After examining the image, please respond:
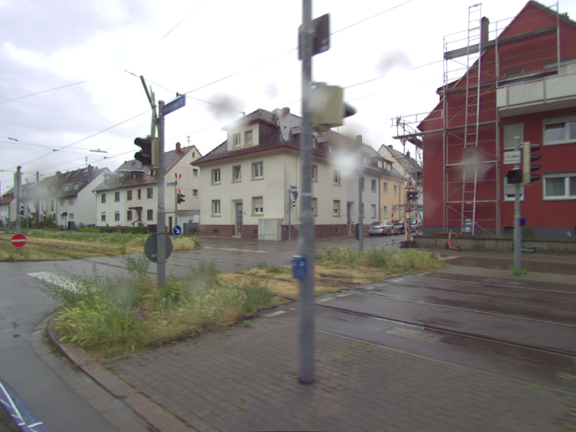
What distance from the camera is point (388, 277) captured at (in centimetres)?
969

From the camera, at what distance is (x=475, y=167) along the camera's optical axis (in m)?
19.9

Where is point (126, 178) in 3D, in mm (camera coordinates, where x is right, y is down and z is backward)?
(-23923, -5484, -53285)

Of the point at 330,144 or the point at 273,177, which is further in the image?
the point at 330,144

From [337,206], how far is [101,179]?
170 feet

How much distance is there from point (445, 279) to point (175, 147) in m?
46.7

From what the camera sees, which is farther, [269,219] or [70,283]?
[269,219]

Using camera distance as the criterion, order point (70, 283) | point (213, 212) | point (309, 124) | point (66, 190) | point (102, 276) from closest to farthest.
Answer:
1. point (309, 124)
2. point (70, 283)
3. point (102, 276)
4. point (213, 212)
5. point (66, 190)

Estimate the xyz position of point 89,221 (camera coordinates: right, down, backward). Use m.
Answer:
(-35.84, 1.04, -65.24)

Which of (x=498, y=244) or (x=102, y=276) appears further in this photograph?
(x=498, y=244)

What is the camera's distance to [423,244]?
19.5 m

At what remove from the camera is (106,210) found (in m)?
55.7

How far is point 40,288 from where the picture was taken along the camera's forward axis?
7.93 meters

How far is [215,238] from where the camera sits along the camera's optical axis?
32294 mm

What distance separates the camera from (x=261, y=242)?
2737 centimetres

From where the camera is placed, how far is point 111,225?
54.4 metres

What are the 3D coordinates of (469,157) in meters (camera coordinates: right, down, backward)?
(9.35, -2.93, -18.36)

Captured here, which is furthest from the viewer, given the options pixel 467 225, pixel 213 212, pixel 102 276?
pixel 213 212

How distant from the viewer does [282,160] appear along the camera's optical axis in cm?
2690

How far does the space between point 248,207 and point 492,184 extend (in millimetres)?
17426

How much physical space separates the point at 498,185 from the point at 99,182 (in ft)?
218

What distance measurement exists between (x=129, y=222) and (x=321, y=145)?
31.9 m

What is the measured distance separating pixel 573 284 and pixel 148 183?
45809mm
